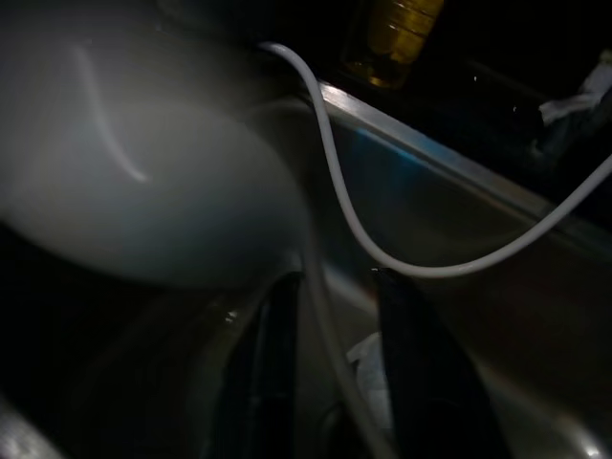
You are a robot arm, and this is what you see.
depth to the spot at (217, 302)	38 cm.
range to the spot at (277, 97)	36 cm.
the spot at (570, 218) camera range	35 cm.
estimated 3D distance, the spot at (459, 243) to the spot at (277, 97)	23 cm.
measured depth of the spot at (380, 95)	40 cm.
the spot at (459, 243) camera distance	38 cm.
